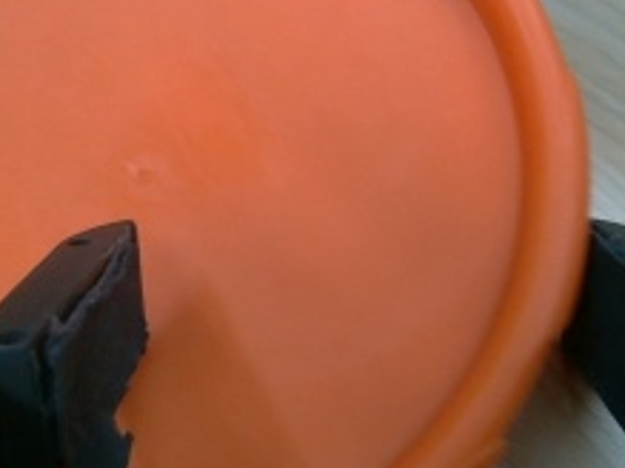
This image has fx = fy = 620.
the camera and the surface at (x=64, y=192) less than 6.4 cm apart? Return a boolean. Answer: false
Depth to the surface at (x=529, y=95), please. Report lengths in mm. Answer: 95 mm, roughly.
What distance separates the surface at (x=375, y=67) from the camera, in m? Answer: Approximately 0.106 m.
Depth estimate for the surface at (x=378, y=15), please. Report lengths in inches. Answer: Close to 4.4 in.
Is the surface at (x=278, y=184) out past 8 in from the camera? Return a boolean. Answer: false
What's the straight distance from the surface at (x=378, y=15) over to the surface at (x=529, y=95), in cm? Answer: Around 3.2 cm, point to point.
